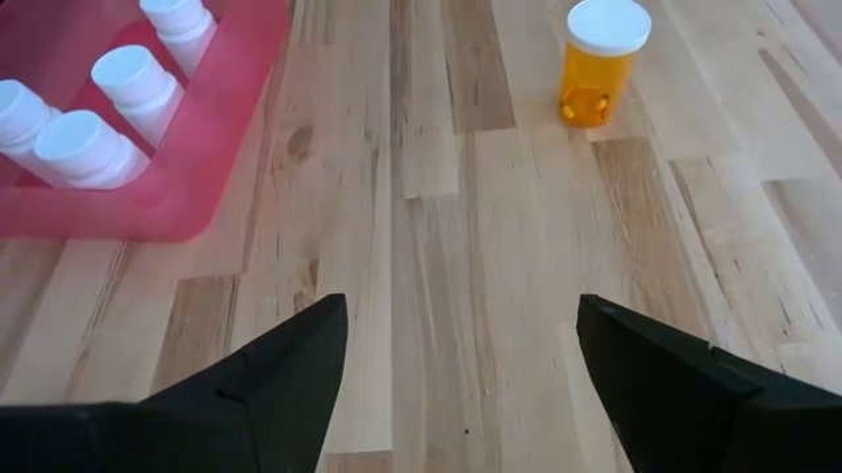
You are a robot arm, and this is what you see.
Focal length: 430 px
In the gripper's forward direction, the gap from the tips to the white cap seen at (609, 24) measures 17.0cm.
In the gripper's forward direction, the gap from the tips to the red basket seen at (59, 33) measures 30.0cm.
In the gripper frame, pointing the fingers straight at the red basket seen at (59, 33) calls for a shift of 32.2cm to the left and 9.2cm up.
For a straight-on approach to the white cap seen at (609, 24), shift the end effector 9.2cm to the right and 8.5cm up.
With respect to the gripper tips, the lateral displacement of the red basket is 32.2cm to the left.
